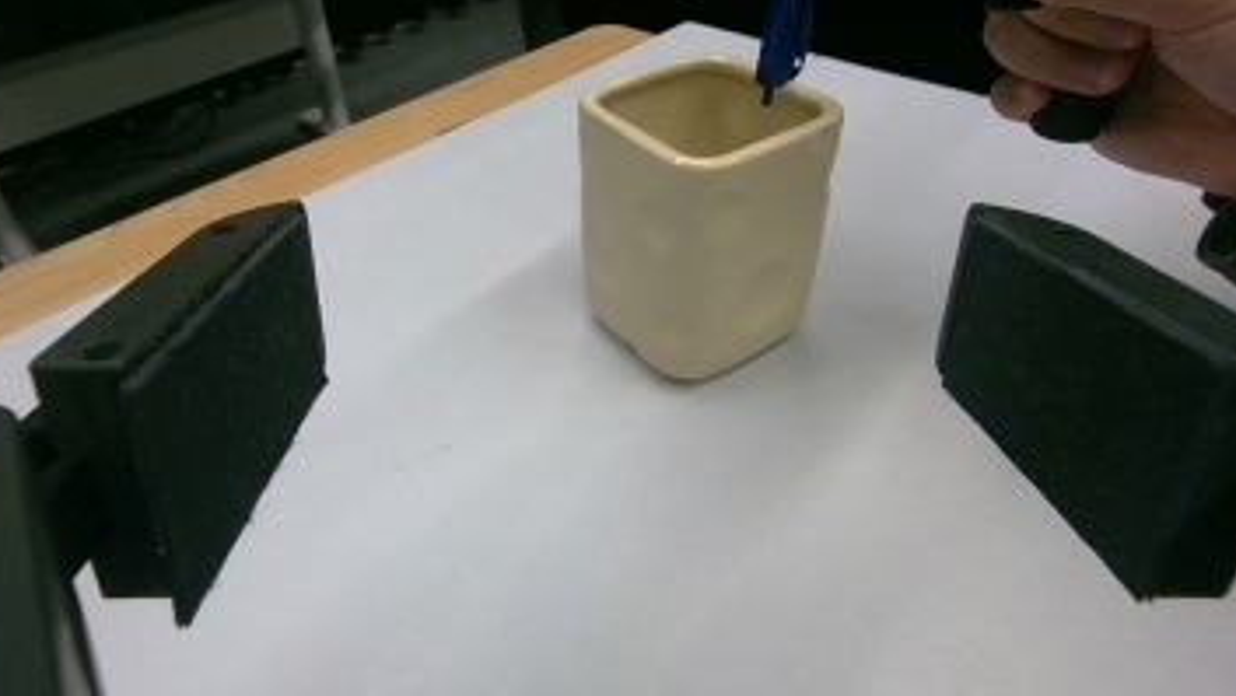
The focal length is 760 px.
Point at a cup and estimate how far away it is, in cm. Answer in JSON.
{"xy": [709, 162], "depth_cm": 25.4}
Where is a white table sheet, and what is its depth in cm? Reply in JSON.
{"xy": [554, 526], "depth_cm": 27.0}
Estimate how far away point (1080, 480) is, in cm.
8.1
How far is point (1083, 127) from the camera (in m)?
0.275
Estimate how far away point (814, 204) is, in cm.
29.0
